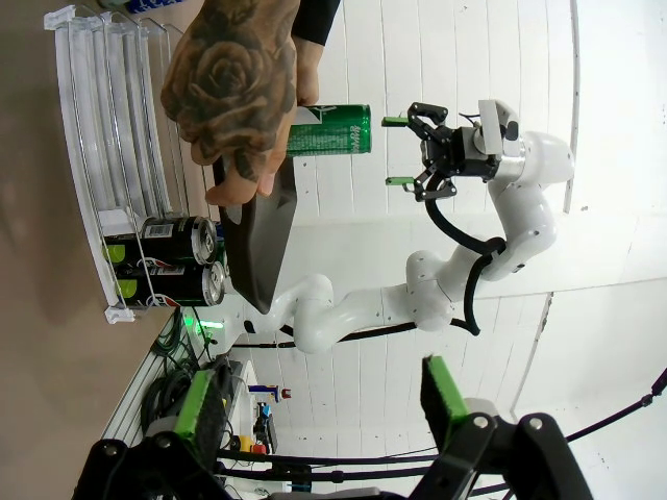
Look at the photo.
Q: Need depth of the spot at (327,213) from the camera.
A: Approx. 206.4cm.
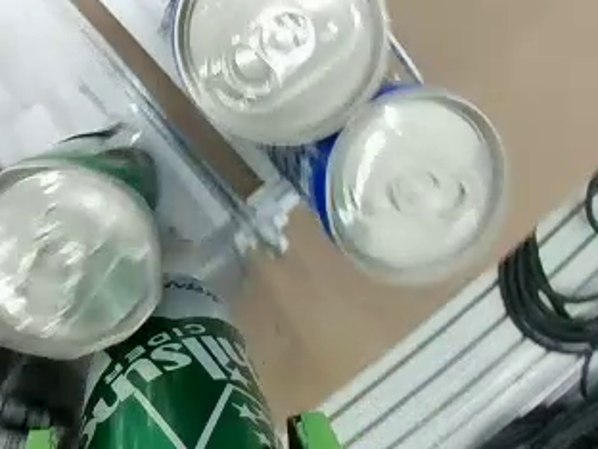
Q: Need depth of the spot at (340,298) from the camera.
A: Approx. 34.2cm.
